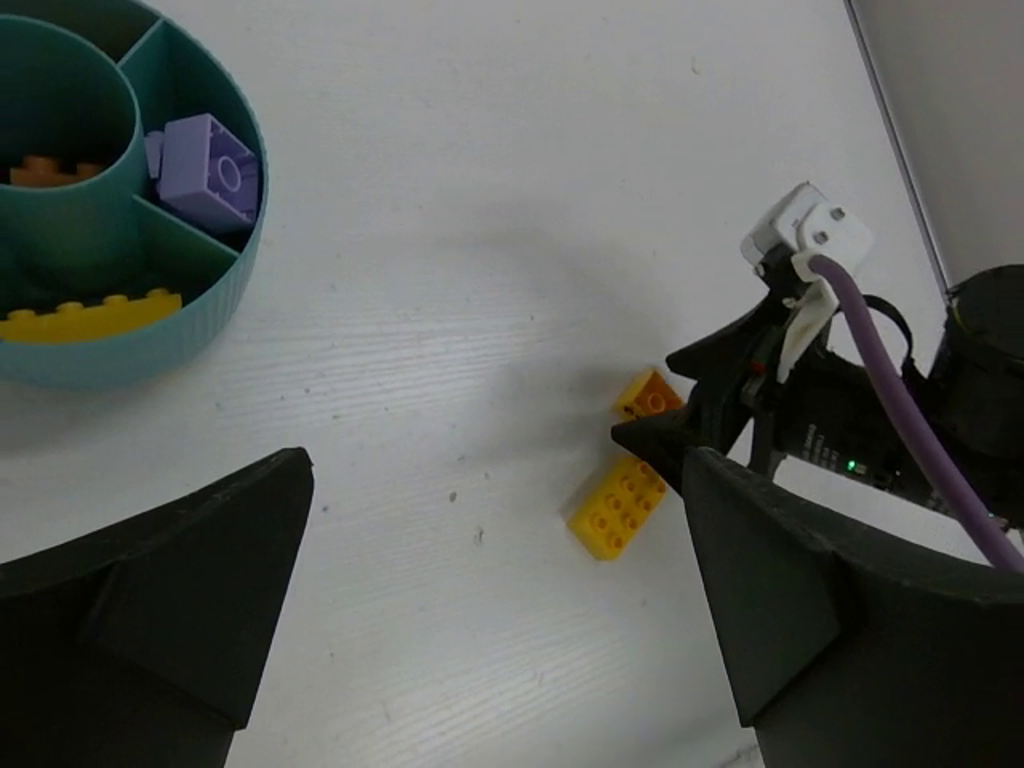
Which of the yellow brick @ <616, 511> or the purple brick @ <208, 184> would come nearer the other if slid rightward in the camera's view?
the purple brick
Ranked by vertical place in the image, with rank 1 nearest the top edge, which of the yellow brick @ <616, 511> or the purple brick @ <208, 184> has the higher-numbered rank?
the yellow brick
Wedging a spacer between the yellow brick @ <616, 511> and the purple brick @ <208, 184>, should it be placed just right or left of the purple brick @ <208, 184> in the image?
right
